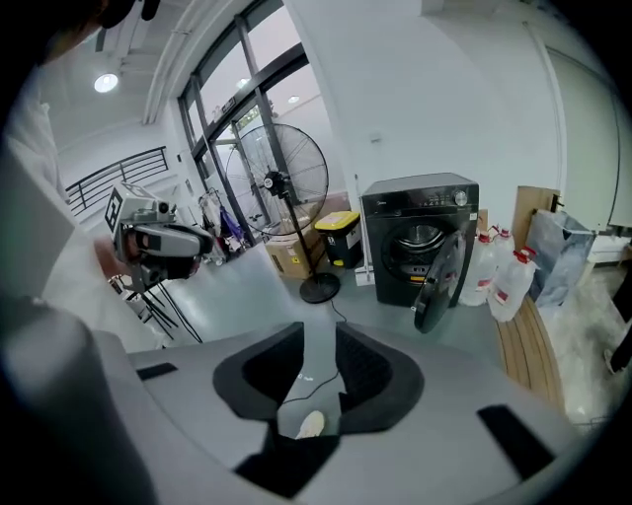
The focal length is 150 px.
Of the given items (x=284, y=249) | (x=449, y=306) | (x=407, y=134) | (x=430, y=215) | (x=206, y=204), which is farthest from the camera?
(x=206, y=204)

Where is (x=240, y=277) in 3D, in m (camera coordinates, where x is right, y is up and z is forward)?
(-1.244, -0.400, 2.194)

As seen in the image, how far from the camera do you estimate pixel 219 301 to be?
1803mm

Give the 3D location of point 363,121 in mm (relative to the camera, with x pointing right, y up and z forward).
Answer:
(401, 1166, 1044)

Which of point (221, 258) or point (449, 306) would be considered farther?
point (221, 258)

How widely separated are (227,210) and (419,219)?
11.224 ft

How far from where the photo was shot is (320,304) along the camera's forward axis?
4.291ft

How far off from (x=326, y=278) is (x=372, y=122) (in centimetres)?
155.7

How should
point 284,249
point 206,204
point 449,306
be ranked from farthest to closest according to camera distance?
point 206,204, point 284,249, point 449,306

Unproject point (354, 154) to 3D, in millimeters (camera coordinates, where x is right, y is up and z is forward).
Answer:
(334, 933, 1245)

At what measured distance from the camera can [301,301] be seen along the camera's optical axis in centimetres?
140.8

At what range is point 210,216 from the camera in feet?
9.138

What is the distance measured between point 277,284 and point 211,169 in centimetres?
309.7

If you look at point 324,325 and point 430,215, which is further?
point 324,325

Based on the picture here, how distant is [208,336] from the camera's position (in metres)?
1.285

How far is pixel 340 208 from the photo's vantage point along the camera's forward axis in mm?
2009

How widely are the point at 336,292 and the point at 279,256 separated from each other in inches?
29.18

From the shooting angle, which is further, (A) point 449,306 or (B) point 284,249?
(B) point 284,249

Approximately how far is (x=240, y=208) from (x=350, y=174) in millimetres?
2558

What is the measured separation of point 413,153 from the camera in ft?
3.321

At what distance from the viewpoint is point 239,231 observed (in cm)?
292.0

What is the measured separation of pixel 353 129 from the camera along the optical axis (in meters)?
1.123

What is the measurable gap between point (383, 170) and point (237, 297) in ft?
7.243
